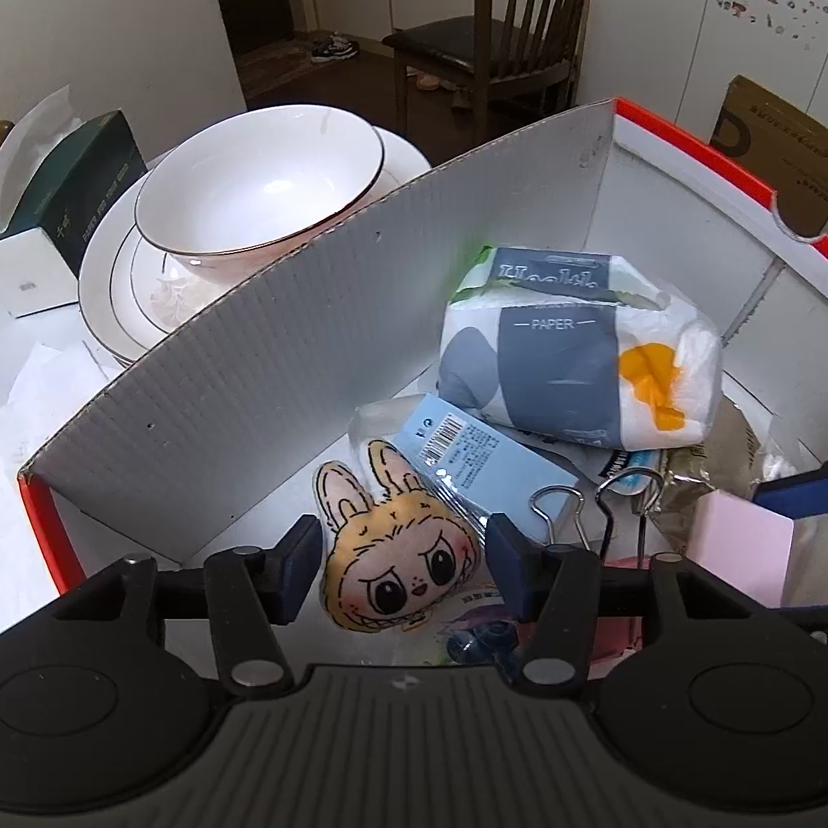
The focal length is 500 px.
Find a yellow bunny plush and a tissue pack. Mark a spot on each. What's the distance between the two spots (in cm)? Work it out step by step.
Yellow bunny plush: at (400, 553), depth: about 13.2 cm
Tissue pack: at (28, 263), depth: about 24.3 cm
Gap in the image plane: about 27.5 cm
Depth gap = 24.3 - 13.2 = 11.1 cm
Total distance = sqrt(gap in the image plane^2 + depth gap^2) = sqrt(27.5^2 + 11.1^2) = 29.7 cm
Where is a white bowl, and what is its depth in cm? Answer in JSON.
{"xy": [263, 176], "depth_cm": 22.3}
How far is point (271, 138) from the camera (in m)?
0.220
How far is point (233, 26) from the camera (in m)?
1.955
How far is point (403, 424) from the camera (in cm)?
19.2
